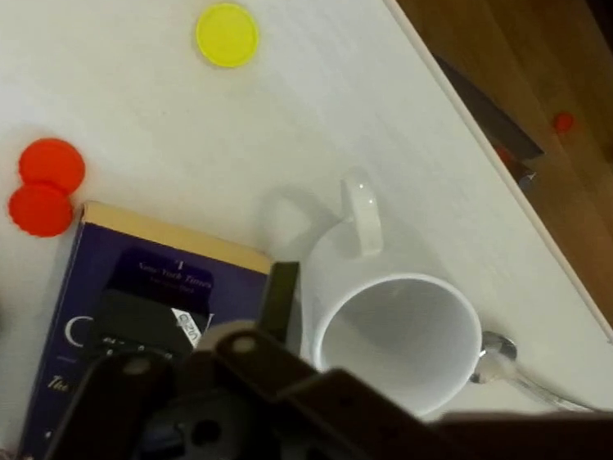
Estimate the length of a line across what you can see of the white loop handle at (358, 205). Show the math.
True size: about 4.1 cm
Opposite edges: (352, 170), (368, 254)
Size in pixels = sqrt((368 - 352)^2 + (254 - 170)^2) = 86 px
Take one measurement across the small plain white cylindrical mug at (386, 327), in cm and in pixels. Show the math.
True size: about 10.6 cm
Opposite edges: (317, 242), (446, 401)
Size in pixels = sqrt((446 - 317)^2 + (401 - 242)^2) = 205 px
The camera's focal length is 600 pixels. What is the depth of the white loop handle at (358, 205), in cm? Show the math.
Depth = focal length * true size / size in pixels = 600 * 4.1 / 86 = 28.6 cm
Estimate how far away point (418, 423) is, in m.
0.086
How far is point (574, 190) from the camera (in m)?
1.081
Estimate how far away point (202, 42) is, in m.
0.313
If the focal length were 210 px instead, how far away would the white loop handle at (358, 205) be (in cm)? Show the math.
Depth = focal length * true size / size in pixels = 210 * 4.1 / 86 = 10.0 cm
